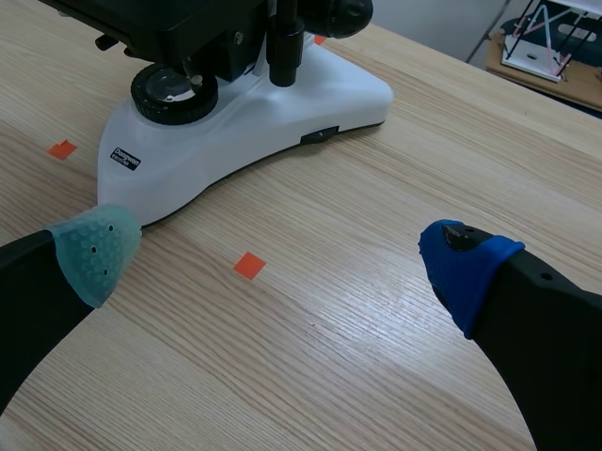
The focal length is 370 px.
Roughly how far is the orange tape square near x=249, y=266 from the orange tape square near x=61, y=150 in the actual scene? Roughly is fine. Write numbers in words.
twenty-one centimetres

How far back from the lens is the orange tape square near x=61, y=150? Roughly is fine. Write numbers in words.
thirty-four centimetres

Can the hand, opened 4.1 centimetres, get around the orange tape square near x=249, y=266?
yep

